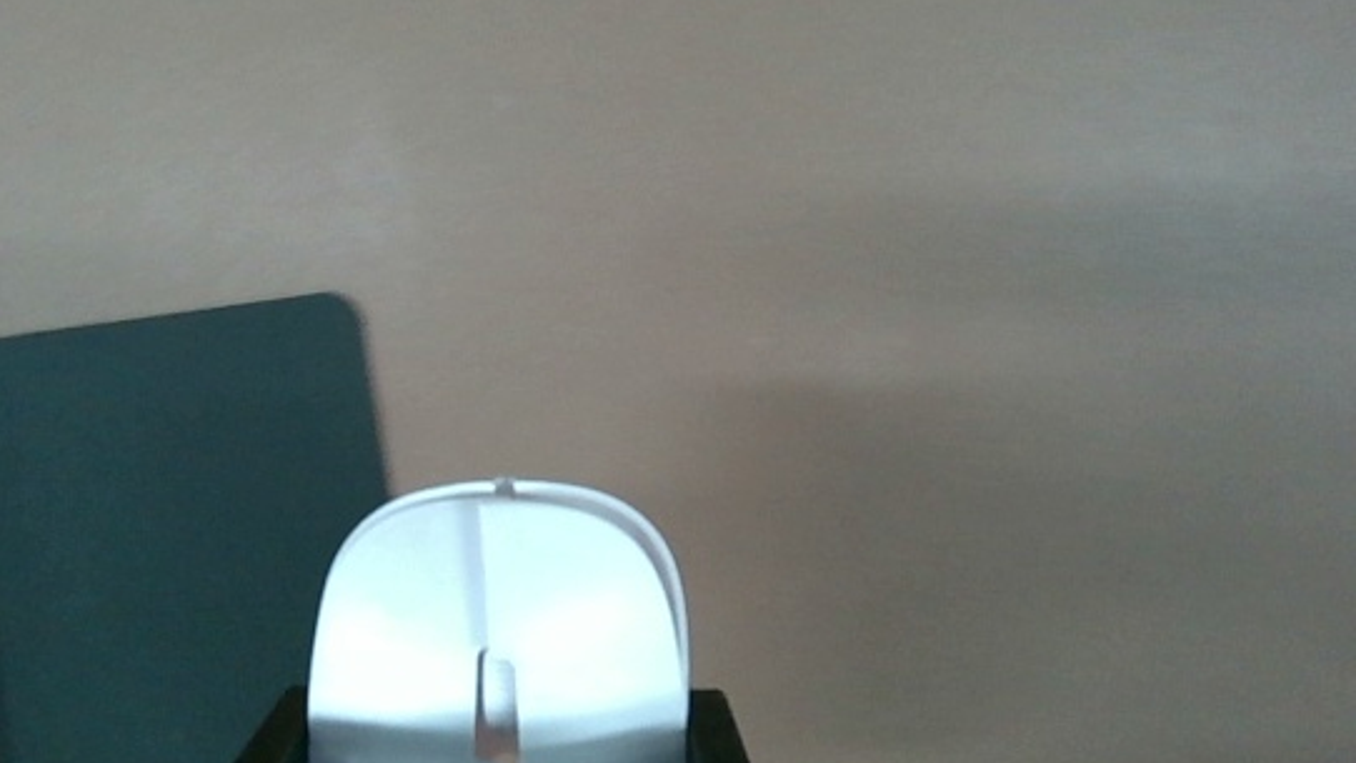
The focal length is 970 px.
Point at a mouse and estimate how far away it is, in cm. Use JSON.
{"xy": [496, 696], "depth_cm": 13.3}
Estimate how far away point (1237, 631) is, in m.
0.29
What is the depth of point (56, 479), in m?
0.32
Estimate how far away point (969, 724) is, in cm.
30.4
